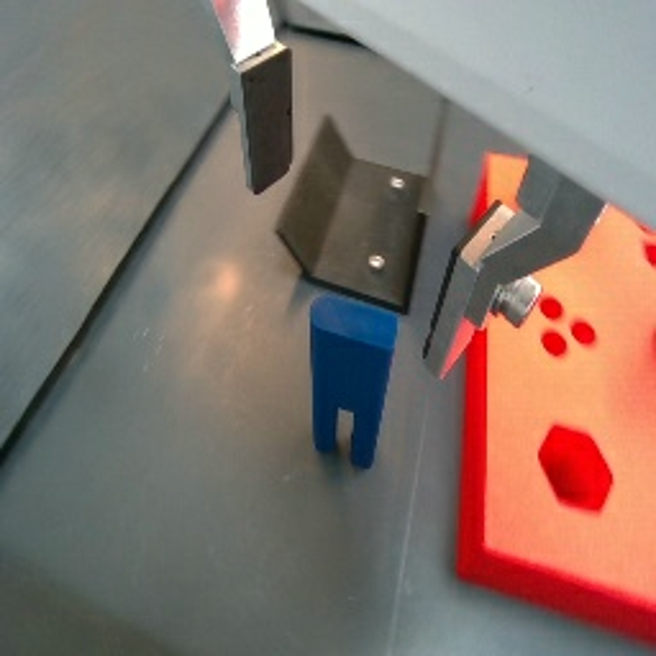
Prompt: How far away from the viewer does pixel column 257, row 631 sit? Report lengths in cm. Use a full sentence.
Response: Relative to the camera, pixel column 257, row 631 sits at a depth of 21.2cm.

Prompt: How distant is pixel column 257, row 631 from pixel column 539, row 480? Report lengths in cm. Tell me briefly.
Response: Straight-line distance, pixel column 539, row 480 to pixel column 257, row 631: 15.6cm.

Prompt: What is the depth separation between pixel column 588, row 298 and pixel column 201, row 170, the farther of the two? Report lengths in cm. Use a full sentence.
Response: The difference in camera distance, pixel column 201, row 170 minus pixel column 588, row 298, is 13.8cm.

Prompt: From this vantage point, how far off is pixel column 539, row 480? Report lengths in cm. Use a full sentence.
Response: The camera is separated from pixel column 539, row 480 by 19.6cm.

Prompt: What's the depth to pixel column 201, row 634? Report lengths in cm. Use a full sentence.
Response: Relative to the camera, pixel column 201, row 634 sits at a depth of 21.2cm.

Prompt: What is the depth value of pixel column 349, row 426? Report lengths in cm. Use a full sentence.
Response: The range from the camera to pixel column 349, row 426 is 26.5cm.

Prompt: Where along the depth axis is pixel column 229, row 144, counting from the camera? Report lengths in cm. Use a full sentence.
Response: The photo places pixel column 229, row 144 at a depth of 40.2cm.

